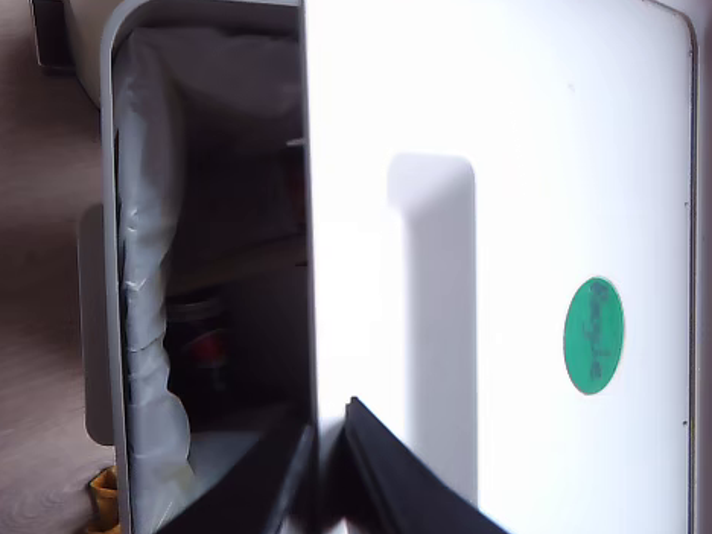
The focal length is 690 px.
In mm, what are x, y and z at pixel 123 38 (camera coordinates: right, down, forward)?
(-84, -83, 249)

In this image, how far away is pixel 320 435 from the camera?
4.60 inches

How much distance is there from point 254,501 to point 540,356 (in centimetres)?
12.7

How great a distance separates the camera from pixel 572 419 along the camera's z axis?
21.0 centimetres

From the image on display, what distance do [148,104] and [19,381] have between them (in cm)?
70.9

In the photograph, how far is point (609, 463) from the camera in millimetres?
226

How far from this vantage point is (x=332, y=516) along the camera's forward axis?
0.12 metres

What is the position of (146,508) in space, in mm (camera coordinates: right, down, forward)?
(-77, 90, 253)

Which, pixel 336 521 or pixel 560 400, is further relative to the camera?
pixel 560 400

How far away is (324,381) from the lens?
0.389 ft

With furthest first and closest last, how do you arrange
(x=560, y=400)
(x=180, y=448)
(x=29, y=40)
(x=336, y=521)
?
(x=29, y=40), (x=180, y=448), (x=560, y=400), (x=336, y=521)

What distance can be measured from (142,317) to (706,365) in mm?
210

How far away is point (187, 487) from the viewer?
0.27 m

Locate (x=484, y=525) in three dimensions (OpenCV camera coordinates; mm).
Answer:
(16, 32, 86)

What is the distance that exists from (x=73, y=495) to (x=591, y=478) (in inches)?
32.37

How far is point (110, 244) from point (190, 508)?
172 mm

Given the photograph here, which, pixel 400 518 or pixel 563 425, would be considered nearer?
pixel 400 518

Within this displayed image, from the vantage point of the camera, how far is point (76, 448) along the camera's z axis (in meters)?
0.88

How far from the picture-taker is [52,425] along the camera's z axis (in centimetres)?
86.3

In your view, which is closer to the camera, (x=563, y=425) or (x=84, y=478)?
(x=563, y=425)

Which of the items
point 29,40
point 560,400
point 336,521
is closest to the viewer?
point 336,521

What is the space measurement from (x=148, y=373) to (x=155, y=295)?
0.095ft

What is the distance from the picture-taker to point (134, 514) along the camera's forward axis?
0.818ft
